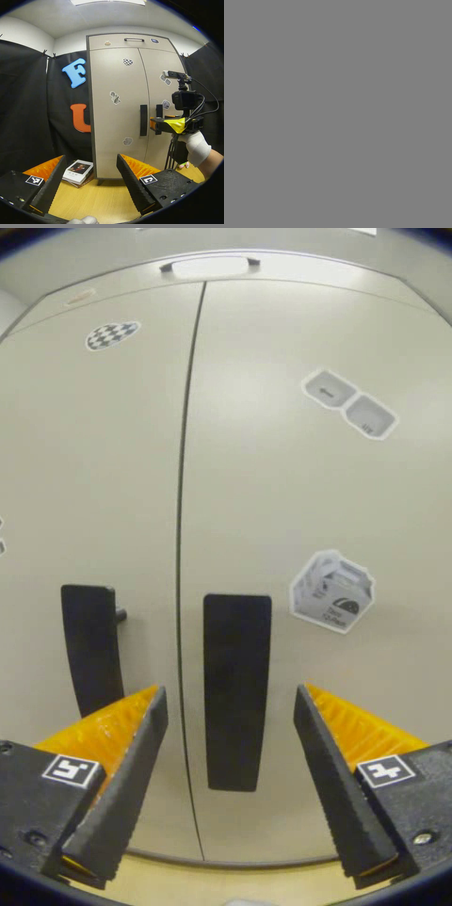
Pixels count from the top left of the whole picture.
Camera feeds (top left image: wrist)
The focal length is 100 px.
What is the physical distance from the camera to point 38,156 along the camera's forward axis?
1.998ft

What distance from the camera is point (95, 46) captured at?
404 millimetres

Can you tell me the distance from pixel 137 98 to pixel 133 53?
0.849 feet

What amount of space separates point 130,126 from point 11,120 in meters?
0.770

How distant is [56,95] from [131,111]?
2.561 ft

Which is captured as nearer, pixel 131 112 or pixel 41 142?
pixel 131 112

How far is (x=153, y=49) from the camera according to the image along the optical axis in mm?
398

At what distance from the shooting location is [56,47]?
929 millimetres

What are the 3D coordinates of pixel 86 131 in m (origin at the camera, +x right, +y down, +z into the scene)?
(-0.236, 0.213, 0.914)

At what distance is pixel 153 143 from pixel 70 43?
1.488 metres

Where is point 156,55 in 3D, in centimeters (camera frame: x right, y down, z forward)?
(25.0, -32.8, 40.3)

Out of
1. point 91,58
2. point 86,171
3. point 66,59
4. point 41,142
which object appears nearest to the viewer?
point 91,58

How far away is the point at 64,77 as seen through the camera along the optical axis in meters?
0.890

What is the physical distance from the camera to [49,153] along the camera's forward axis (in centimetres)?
74.6

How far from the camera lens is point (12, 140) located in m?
0.398

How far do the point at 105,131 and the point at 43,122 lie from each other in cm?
65.2

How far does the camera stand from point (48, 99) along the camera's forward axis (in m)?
0.834

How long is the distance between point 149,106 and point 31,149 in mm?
900

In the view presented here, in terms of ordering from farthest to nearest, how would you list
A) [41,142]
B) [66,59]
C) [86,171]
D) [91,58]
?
[66,59] > [41,142] > [86,171] > [91,58]

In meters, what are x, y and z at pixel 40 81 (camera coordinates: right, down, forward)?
(-0.645, -0.326, 0.700)

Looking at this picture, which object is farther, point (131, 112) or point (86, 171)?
point (86, 171)

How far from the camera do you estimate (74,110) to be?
0.897 m

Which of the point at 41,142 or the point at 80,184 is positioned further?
the point at 41,142
